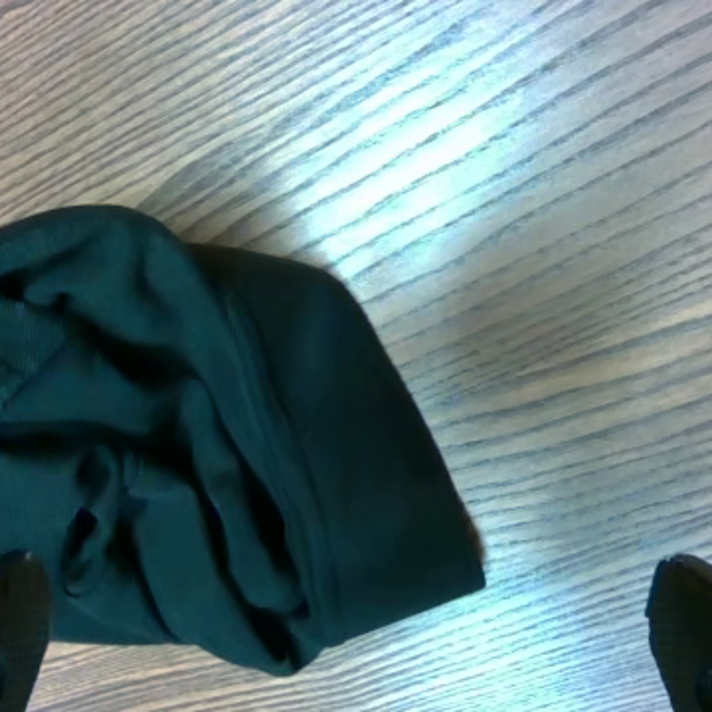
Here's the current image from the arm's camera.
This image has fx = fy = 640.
The black garment near x=137, y=416 is located 171mm from the end effector's fingertips.
